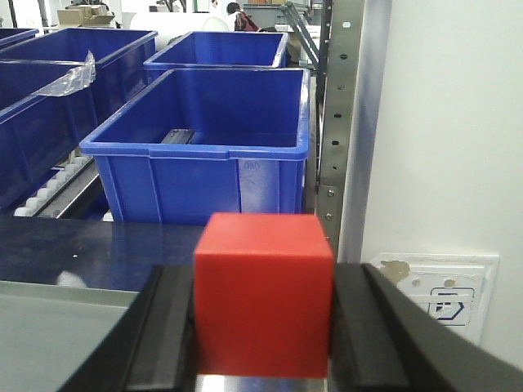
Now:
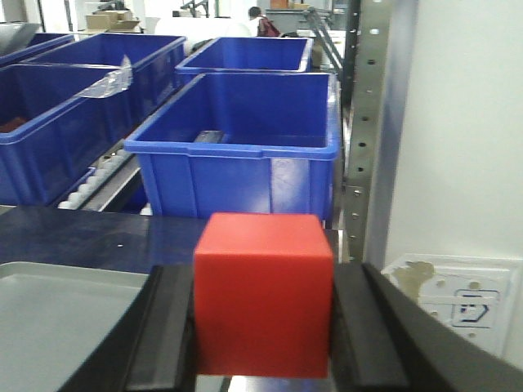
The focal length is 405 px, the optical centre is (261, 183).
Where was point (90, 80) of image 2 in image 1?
[51, 77]
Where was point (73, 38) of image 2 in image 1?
[37, 33]
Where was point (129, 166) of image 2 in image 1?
[91, 168]
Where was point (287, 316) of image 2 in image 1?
moved
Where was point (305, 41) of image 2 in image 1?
[280, 36]
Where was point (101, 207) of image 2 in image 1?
[59, 214]
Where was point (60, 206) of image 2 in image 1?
[15, 213]
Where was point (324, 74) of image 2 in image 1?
[299, 70]
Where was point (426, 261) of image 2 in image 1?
[401, 260]
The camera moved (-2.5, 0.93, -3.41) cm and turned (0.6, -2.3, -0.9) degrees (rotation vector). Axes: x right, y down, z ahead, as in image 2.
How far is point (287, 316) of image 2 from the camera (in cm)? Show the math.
Match in image 1: it moved, so can't triangulate
Depth ≈ 9.8 cm
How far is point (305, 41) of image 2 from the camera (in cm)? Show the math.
Match in image 1: (280, 36)
Lens distortion: small
Without the rotation = (280, 36) rotated by (-0.6, 2.3, 0.9) degrees = (299, 41)
Parallax in x = 299 - 305 = -6 px, too small to triangulate
Depth ≈ 141.4 cm
